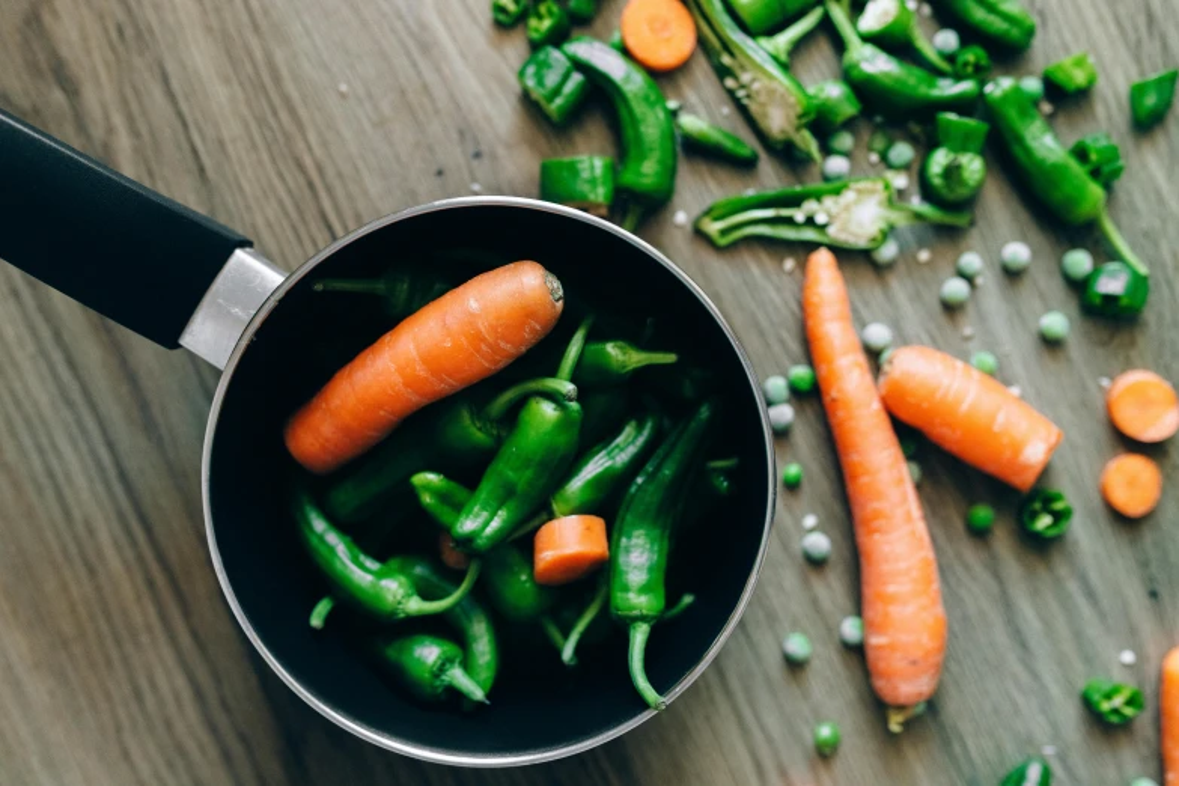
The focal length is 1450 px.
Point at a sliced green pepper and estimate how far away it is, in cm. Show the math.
Position in the image: (553, 83)
Edges: (532, 53), (574, 113)
Span in pixels = sqrt((574 - 532)^2 + (113 - 53)^2) = 73 px
Real span ≈ 2.5 cm
Depth = focal length * real span / span in pixels = 1450 * 2.5 / 73 = 49.7 cm
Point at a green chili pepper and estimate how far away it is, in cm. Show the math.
Position in the image: (652, 539)
Edges: (637, 690), (706, 401)
Span in pixels = sqrt((706 - 637)^2 + (690 - 401)^2) = 297 px
Real span ≈ 9.6 cm
Depth = focal length * real span / span in pixels = 1450 * 9.6 / 297 = 46.9 cm
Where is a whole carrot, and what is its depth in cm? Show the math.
Position in the image: (875, 502)
Edges: (821, 249), (920, 700)
Span in pixels = sqrt((920 - 821)^2 + (700 - 249)^2) = 462 px
Real span ≈ 16.0 cm
Depth = focal length * real span / span in pixels = 1450 * 16.0 / 462 = 50.2 cm
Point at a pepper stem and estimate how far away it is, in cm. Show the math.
Position in the image: (526, 392)
Edges: (484, 408), (574, 384)
Span in pixels = sqrt((574 - 484)^2 + (408 - 384)^2) = 93 px
Real span ≈ 3.0 cm
Depth = focal length * real span / span in pixels = 1450 * 3.0 / 93 = 46.8 cm
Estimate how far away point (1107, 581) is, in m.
0.52
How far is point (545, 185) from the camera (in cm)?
50.0
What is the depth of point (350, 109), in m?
0.51
